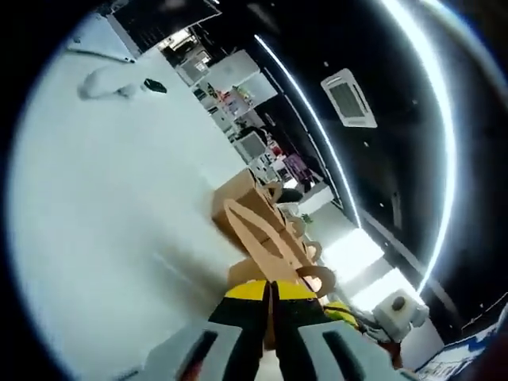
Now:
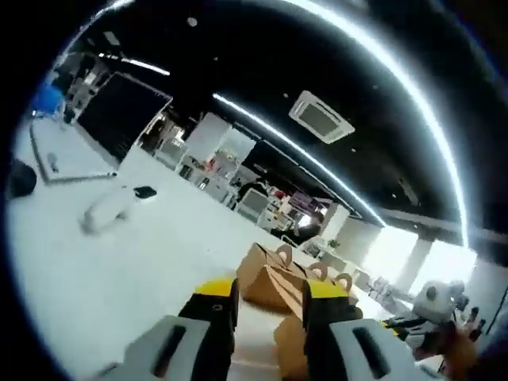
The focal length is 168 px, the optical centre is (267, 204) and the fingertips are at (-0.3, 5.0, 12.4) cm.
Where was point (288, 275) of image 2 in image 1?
[270, 212]
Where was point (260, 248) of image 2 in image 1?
[252, 174]
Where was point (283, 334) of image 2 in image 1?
[237, 277]
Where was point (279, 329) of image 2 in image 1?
[234, 269]
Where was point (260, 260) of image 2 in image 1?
[247, 186]
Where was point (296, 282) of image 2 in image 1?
[275, 222]
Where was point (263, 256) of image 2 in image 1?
[253, 183]
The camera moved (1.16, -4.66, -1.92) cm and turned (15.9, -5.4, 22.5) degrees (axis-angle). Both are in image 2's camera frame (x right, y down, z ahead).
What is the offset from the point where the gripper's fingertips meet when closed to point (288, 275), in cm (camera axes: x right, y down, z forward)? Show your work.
Same point in image 1: (270, 212)
Lens distortion: too large to triangulate
Estimated depth ≈ 27.0 cm
Right of the camera ≈ 3.7 cm
Down from the camera ≈ 12.1 cm
From the fingertips = (right, down, depth) - fingertips = (3.7, 12.1, 27.0) - (-0.3, 5.0, 12.4) = (4.0, 7.1, 14.6) cm
Would closing now pinch that exact spot? no
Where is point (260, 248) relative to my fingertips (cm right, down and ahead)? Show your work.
Same point in image 1: (252, 174)
Lens distortion: small
With the camera's turn undone = (252, 174) rotated by (-15.9, 5.4, -22.5) degrees = (266, 225)
Shift in y = 225 - 248 = -23 px
Pixels from centre = 225 - 204 = 21 px
Depth = (focal length × move down - pixels from centre × move ahead) / shift = (168 × (-4.66) - 21 × (-1.92)) / (-23) = (-782.88 - (-40.32)) / (-23) = -742.56 / (-23) = 32.3 cm
Right of the camera = (x - centre x) × depth / focal length = (260 - 267) × 32.3 / 168 = -1.3 cm
Down from the camera = (y - centre y) × depth / focal length = (248 - 204) × 32.3 / 168 = 8.5 cm
From the fingertips = (right, down, depth) - fingertips = (-1.3, 8.5, 32.3) - (-0.3, 5.0, 12.4) = (-1.0, 3.5, 19.9) cm
Would closing now pinch that exact spot? no
